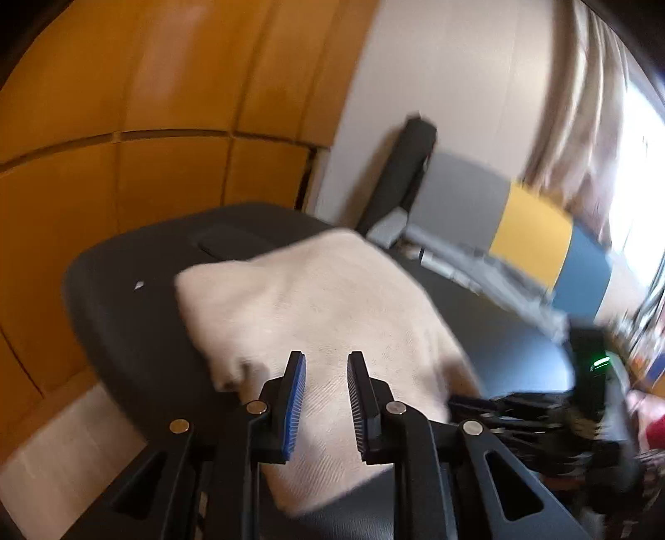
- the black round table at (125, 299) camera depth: 21 cm
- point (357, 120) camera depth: 118 cm
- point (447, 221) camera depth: 96 cm
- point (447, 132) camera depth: 102 cm
